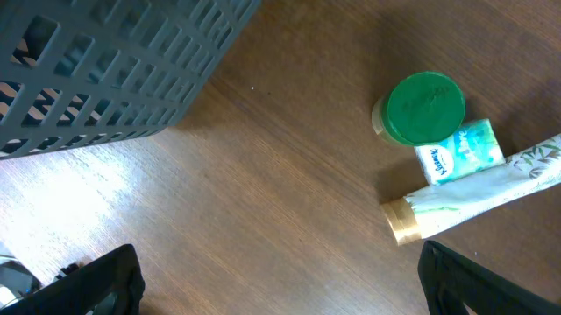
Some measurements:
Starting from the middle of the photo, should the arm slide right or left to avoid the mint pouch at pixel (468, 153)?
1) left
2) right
1) left
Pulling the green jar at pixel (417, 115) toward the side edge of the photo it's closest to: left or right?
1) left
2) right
2) right
